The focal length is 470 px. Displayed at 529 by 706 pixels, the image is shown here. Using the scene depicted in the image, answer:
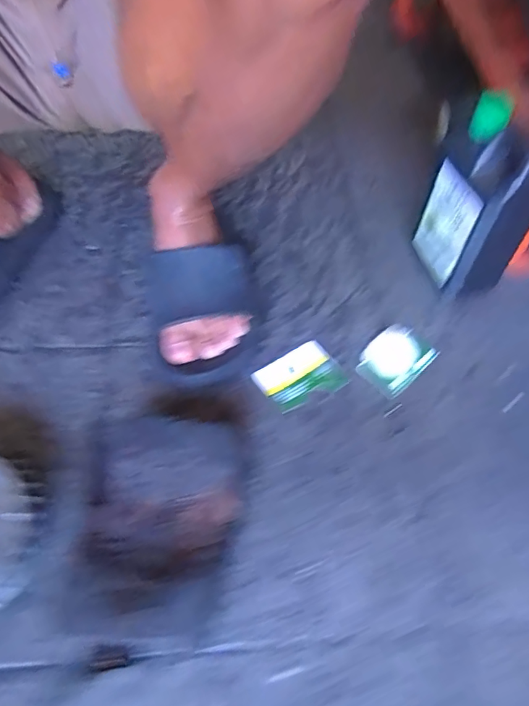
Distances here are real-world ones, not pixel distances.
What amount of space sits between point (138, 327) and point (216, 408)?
0.134 meters

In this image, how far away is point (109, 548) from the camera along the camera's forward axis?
35.5cm

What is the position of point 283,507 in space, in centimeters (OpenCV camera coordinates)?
(1.7, 13.9, 40.7)

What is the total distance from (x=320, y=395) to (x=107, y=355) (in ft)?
0.753

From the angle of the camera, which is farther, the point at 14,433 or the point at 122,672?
the point at 14,433

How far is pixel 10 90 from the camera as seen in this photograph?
435mm

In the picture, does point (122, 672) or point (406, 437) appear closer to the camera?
point (122, 672)

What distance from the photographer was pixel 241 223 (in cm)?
65.0

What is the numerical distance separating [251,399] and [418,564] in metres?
0.221

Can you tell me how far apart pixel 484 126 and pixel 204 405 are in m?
0.391

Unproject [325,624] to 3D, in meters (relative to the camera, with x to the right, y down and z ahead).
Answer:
(0.049, 0.218, 0.352)

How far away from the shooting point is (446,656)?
0.340m

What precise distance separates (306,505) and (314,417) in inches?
3.69

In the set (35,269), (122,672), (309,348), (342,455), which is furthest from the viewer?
(35,269)

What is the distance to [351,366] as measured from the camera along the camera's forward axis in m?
0.512

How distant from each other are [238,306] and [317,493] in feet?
0.698

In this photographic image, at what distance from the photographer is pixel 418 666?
1.094ft

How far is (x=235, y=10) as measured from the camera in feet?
0.779

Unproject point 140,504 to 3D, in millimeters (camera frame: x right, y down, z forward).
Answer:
(-100, 124, 375)

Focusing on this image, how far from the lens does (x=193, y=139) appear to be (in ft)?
1.220

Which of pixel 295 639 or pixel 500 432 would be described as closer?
pixel 295 639

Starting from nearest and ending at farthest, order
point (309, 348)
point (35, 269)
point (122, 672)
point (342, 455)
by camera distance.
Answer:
point (122, 672)
point (342, 455)
point (309, 348)
point (35, 269)

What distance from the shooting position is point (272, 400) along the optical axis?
1.585 ft
